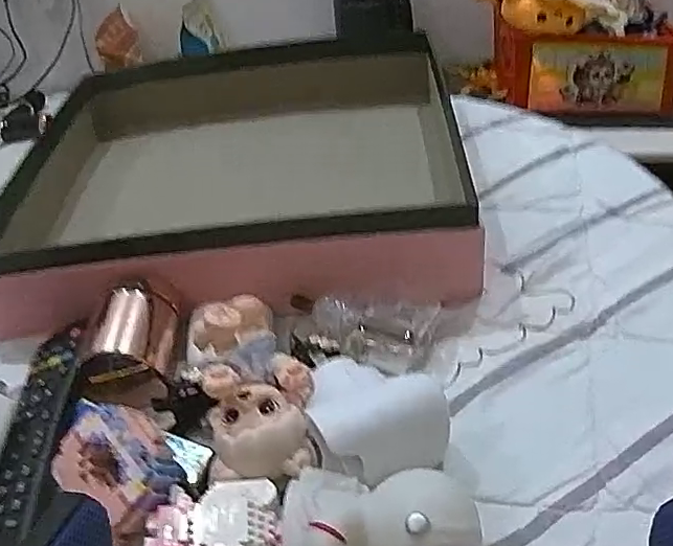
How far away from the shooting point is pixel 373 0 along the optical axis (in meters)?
1.045

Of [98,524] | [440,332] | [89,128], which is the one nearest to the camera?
[98,524]

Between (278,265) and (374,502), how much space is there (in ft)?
0.455

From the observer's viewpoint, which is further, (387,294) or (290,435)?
(387,294)

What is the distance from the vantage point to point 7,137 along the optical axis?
116.0 cm

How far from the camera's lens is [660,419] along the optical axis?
0.254 m

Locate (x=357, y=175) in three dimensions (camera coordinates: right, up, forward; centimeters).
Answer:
(1.3, 6.4, 41.7)

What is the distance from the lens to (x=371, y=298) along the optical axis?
32.1cm

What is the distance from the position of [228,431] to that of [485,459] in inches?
4.17

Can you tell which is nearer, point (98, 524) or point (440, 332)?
point (98, 524)

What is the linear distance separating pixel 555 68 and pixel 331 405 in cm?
95.8

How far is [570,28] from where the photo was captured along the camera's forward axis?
95.7cm

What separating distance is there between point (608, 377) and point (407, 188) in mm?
179

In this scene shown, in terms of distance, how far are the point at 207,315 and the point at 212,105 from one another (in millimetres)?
285

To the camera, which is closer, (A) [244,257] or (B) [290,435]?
(B) [290,435]

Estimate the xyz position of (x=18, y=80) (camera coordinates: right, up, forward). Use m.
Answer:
(-0.713, 0.439, 1.278)

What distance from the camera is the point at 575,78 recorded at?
3.368ft

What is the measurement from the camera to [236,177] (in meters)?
0.432

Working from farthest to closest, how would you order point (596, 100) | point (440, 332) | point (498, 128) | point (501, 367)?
point (596, 100) → point (498, 128) → point (440, 332) → point (501, 367)

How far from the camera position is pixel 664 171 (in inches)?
39.35

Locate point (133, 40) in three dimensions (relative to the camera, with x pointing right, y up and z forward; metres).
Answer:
(-0.412, 0.472, 1.202)

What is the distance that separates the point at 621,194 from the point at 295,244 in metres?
0.213

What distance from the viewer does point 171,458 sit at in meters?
0.249
